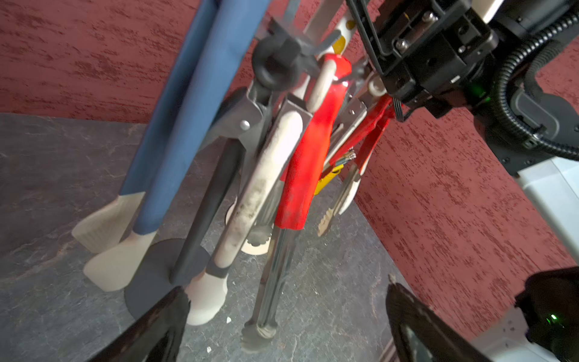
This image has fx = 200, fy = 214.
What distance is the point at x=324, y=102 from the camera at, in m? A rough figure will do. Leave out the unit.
0.12
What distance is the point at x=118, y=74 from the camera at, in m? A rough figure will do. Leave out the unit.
0.42
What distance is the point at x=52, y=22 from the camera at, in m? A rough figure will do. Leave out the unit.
0.32
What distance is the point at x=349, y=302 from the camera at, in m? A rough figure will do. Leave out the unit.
0.53
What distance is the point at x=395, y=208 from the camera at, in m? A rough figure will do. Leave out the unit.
0.76
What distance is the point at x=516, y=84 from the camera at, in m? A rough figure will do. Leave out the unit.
0.18
